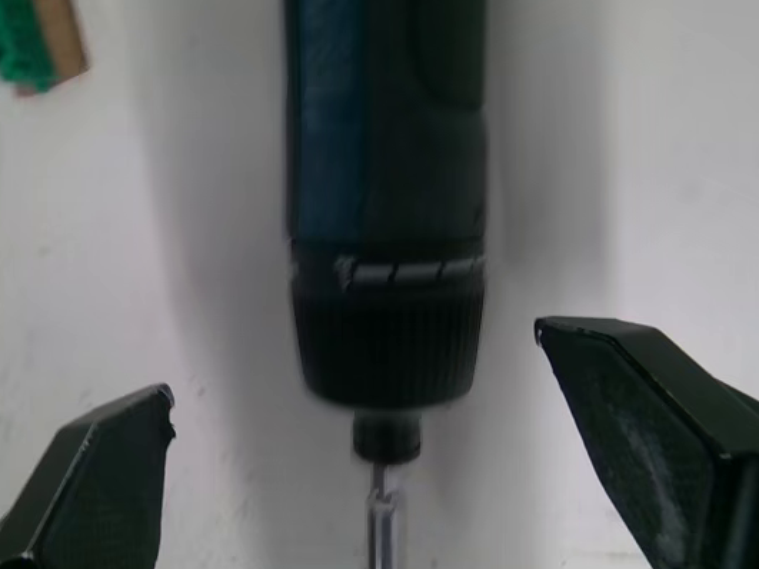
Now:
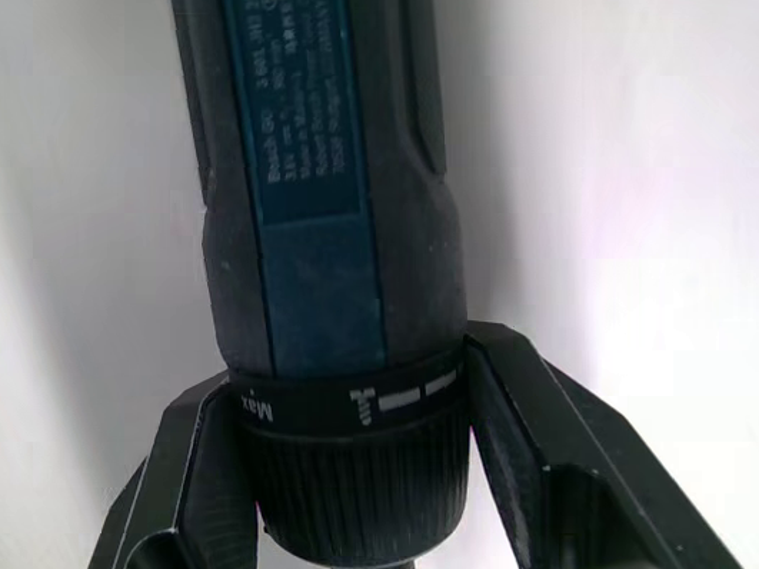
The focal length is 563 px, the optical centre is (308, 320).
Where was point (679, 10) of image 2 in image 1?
out of view
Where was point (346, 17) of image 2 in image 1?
moved
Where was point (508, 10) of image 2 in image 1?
out of view
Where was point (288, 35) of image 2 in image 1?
out of view
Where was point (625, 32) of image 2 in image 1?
out of view
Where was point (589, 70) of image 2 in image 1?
out of view
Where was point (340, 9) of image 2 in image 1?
out of view
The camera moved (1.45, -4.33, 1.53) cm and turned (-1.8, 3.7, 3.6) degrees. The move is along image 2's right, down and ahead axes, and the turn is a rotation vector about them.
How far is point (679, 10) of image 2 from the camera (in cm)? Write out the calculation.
Same point in image 1: out of view, so can't triangulate
Depth by eye ≈ 8.2 cm
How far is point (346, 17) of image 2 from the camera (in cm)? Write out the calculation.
Same point in image 1: it moved, so can't triangulate
Depth by eye ≈ 6.5 cm
